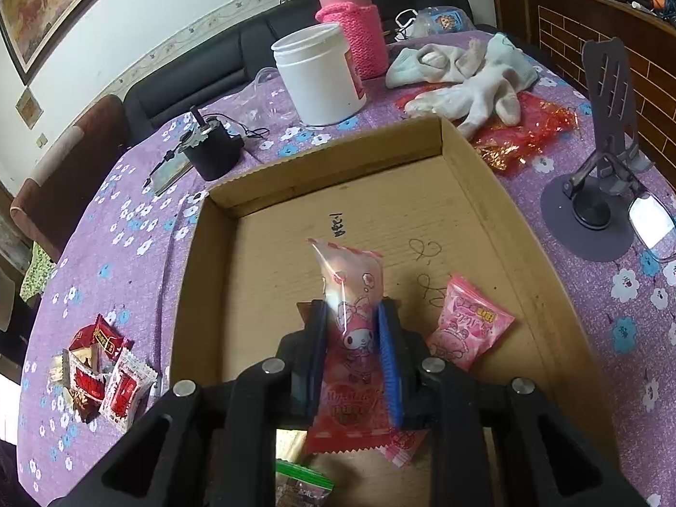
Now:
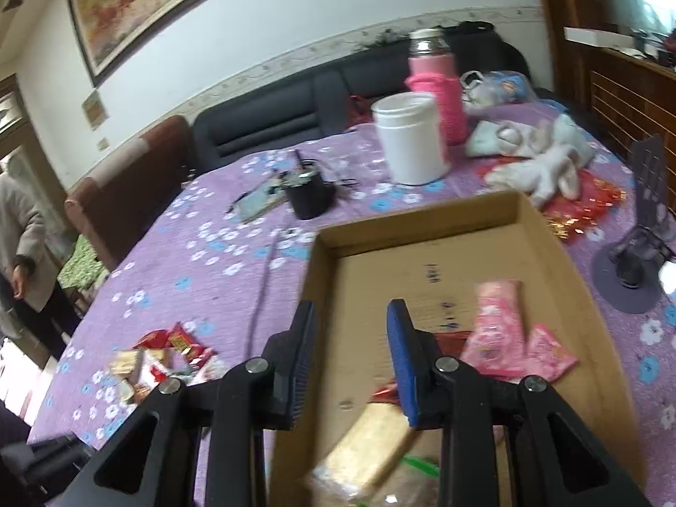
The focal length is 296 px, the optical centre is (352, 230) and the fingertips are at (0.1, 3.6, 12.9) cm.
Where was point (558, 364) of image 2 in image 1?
[490, 331]
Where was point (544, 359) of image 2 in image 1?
[467, 327]
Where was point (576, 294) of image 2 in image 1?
[519, 239]
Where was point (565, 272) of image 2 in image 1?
[502, 210]
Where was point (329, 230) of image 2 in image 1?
[221, 188]
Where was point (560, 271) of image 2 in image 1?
[497, 209]
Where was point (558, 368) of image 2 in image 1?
[490, 336]
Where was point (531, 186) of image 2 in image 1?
[460, 112]
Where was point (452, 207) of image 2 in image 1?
[357, 141]
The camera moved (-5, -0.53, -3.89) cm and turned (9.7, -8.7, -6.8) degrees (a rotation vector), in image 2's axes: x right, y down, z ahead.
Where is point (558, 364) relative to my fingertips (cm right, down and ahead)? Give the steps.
Same point in image 1: (490, 331)
Lens distortion: too large to triangulate
Depth by eye ≈ 13.8 cm
Right of the camera ≈ 12.9 cm
Down from the camera ≈ 8.4 cm
Offset = (right, down, depth) - fingertips = (12.9, 8.4, 13.8) - (0.1, 3.6, 12.9) = (12.8, 4.8, 0.9) cm
Between the fingers? no
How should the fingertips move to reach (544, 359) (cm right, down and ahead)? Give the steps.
Same point in image 1: (467, 327)
Lens distortion: too large to triangulate
Depth by eye ≈ 14.3 cm
Right of the camera ≈ 12.0 cm
Down from the camera ≈ 8.0 cm
Offset = (right, down, depth) - fingertips = (12.0, 8.0, 14.3) - (0.1, 3.6, 12.9) = (11.9, 4.4, 1.4) cm
Between the fingers? no
